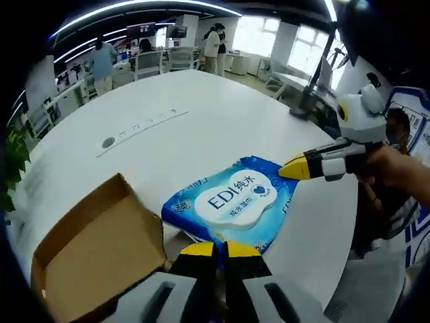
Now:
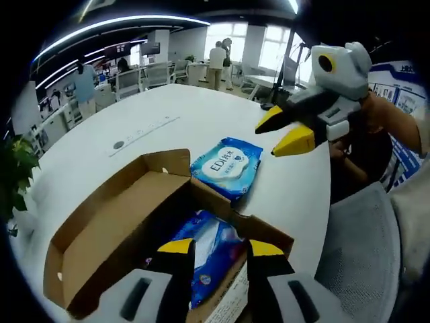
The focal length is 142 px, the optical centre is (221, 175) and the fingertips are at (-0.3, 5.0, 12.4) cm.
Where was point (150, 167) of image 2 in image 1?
[128, 191]
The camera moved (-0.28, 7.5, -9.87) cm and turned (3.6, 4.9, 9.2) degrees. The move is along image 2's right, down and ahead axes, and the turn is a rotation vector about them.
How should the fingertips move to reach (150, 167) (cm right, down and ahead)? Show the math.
Match in image 1: (128, 191)
Lens distortion: too large to triangulate
Depth: about 26.4 cm
Right of the camera: about -14.6 cm
Down from the camera: about -1.6 cm
Offset = (right, down, depth) - fingertips = (-14.6, -1.6, 26.4) - (-0.3, 5.0, 12.4) = (-14.3, -6.6, 14.0) cm
Would closing now pinch that exact spot? no
